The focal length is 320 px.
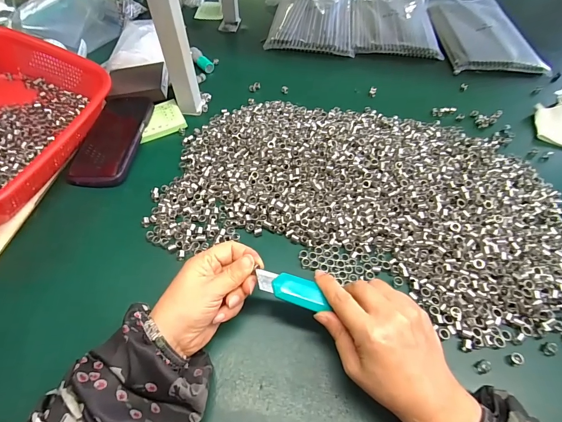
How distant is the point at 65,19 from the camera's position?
673 mm

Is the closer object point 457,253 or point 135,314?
point 135,314

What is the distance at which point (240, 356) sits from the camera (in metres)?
0.308

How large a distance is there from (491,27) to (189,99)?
68.2cm

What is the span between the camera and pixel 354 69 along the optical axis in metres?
0.622

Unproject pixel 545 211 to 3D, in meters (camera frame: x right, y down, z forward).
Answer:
(0.344, 0.000, 0.408)

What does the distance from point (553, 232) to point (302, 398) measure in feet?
1.183

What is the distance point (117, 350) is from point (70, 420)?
0.050 metres

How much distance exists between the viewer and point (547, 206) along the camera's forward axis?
41.4 cm

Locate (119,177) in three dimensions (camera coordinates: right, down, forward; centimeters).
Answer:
(-21.8, -4.6, 43.0)

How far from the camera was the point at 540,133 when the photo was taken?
50.2cm

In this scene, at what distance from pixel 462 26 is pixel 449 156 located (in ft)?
1.449

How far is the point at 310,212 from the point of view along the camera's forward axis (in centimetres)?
38.8

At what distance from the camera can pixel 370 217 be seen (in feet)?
1.266

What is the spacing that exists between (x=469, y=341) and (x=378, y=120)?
0.332 meters

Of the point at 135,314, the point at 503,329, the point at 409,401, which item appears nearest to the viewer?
the point at 409,401

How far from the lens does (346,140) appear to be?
17.22 inches

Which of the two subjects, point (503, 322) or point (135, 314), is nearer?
point (135, 314)

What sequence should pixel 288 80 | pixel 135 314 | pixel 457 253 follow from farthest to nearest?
1. pixel 288 80
2. pixel 457 253
3. pixel 135 314

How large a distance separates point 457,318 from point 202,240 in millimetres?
285

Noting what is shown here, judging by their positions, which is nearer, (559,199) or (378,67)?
(559,199)

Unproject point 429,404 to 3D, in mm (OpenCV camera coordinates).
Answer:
(107, 139, 231)

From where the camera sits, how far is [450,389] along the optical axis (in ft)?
0.806
